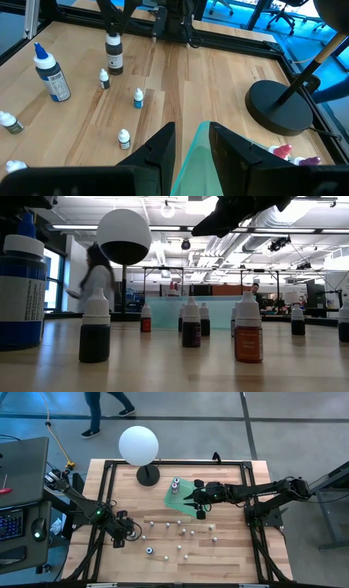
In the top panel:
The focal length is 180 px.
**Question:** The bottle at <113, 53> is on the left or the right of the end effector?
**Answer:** Left, that's it.

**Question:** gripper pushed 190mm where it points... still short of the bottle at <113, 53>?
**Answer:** Yes

